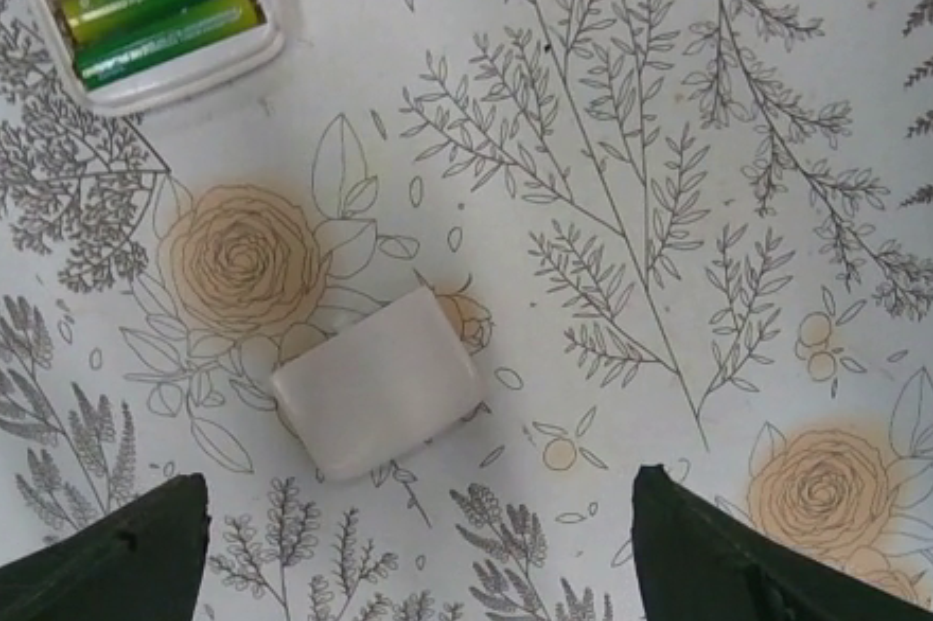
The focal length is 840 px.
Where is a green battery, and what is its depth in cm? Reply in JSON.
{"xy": [230, 13], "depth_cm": 18.6}
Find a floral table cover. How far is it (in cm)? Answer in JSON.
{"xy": [702, 132], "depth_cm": 21.3}
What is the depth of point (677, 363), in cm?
22.5
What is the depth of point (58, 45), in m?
0.187
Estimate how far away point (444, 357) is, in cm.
21.7
